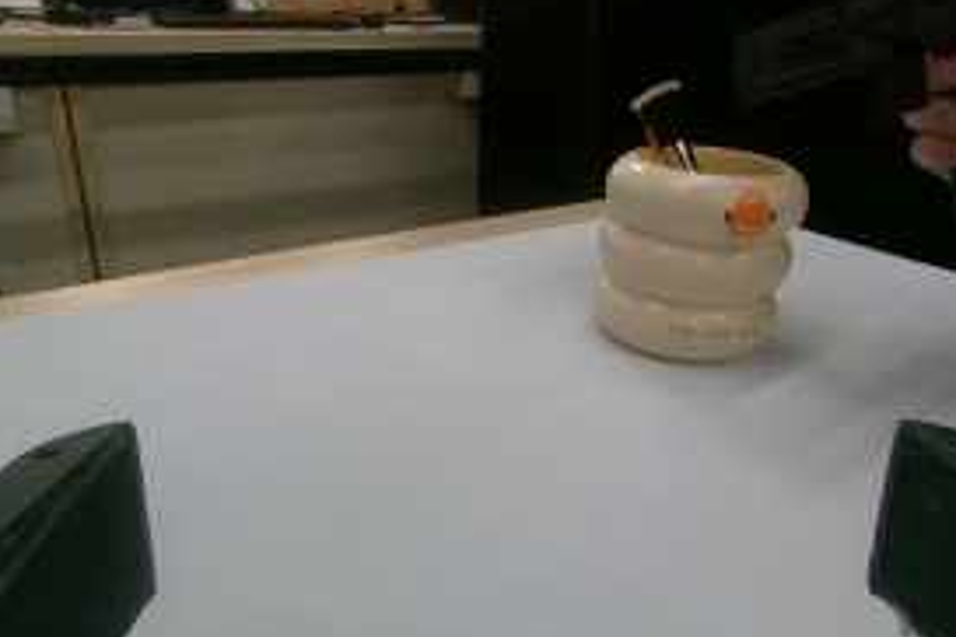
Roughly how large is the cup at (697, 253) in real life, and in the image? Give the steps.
Physical size ≈ 9.8 cm
Endpoints: (599, 241), (790, 265)
Apparent size = √((790 − 599)² + (265 − 241)²) = 193 px
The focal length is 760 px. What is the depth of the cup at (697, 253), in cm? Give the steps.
Depth = focal length × physical size / apparent size = 760 × 9.8 / 193 = 38.6 cm
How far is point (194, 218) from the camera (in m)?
1.585
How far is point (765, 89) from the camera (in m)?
0.339
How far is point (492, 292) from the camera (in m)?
0.495
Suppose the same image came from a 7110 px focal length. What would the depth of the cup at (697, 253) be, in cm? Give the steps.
Depth = focal length × physical size / apparent size = 7110 × 9.8 / 193 = 361.0 cm
